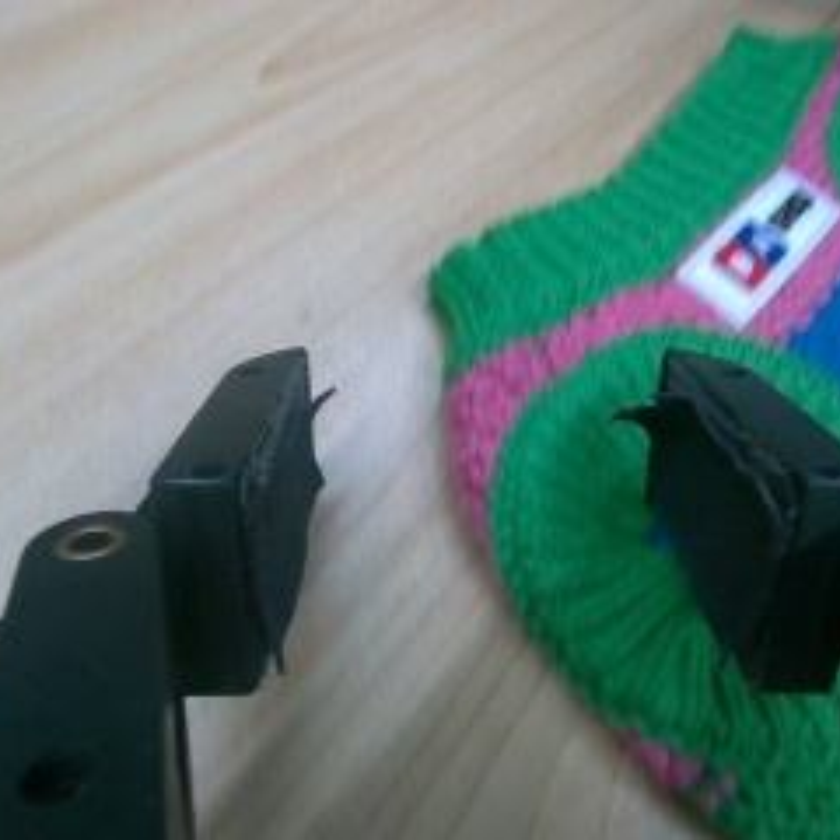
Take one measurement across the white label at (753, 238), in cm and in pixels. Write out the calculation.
Real size: about 1.5 cm
Edge pixels: (728, 215), (793, 274)
Apparent size = sqrt((793 - 728)^2 + (274 - 215)^2) = 88 px
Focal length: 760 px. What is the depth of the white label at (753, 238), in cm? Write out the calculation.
Distance from the camera = focal length * real size / apparent size = 760 * 1.5 / 88 = 13.0 cm
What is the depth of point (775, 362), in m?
0.12
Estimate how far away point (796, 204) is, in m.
0.14
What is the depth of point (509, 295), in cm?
12.3
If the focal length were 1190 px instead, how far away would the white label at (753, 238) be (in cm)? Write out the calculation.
Distance from the camera = focal length * real size / apparent size = 1190 * 1.5 / 88 = 20.3 cm
